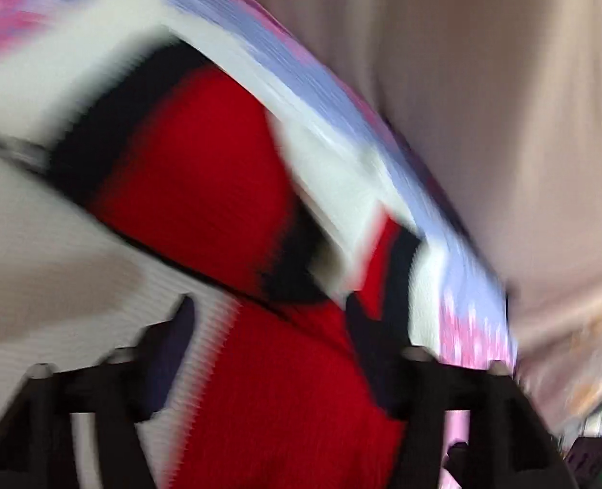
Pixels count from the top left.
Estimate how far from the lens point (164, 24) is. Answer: 17.5 cm.
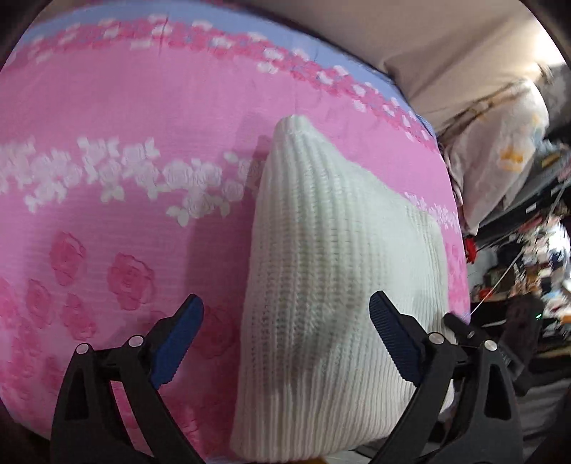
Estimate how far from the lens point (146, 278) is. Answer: 12.0 cm.
